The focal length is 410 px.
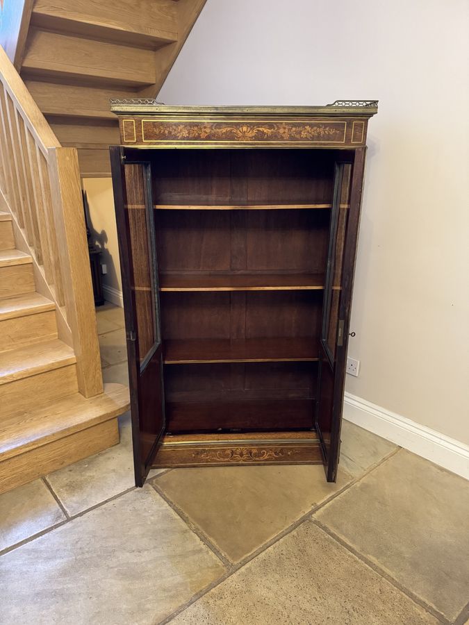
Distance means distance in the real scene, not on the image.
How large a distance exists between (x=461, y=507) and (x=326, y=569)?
2.33 feet

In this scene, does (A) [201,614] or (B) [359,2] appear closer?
(A) [201,614]

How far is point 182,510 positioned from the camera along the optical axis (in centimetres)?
176

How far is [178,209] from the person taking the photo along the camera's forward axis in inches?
71.0

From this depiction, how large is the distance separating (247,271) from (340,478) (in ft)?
3.59

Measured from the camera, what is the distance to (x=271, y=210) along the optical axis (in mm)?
2041

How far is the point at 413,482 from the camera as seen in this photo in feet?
6.30

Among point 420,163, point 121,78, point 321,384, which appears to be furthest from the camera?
point 121,78

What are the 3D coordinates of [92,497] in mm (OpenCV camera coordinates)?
(-626, 813, 1822)

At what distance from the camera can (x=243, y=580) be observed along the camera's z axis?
1450 millimetres

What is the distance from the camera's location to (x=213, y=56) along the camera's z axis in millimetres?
2434

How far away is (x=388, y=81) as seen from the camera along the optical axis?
1.84m

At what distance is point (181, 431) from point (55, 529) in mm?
727

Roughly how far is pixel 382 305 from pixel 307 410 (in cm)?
70

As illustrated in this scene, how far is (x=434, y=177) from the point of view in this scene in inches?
70.6

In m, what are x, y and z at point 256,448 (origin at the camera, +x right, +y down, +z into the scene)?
(0.11, 0.69, 2.08)

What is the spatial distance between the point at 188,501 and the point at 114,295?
9.31ft

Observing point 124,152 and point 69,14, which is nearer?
point 124,152

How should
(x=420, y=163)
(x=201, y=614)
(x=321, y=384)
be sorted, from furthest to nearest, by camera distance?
(x=321, y=384)
(x=420, y=163)
(x=201, y=614)

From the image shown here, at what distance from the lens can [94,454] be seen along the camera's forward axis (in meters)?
2.10

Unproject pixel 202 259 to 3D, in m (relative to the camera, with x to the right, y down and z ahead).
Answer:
(-0.16, -0.27, 2.11)

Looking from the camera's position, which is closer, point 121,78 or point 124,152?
point 124,152

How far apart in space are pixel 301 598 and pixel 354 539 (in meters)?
0.35
